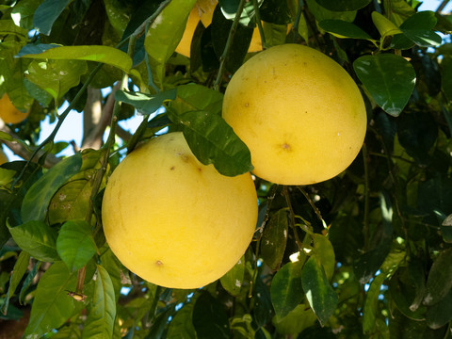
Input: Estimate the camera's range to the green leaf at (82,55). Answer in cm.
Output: The green leaf at (82,55) sits about 72.5 centimetres away.
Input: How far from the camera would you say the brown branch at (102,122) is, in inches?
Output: 60.6 inches from the camera.
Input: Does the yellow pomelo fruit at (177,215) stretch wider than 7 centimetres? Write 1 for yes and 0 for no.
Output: 1
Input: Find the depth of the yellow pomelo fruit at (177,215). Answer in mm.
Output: 728 millimetres, roughly.
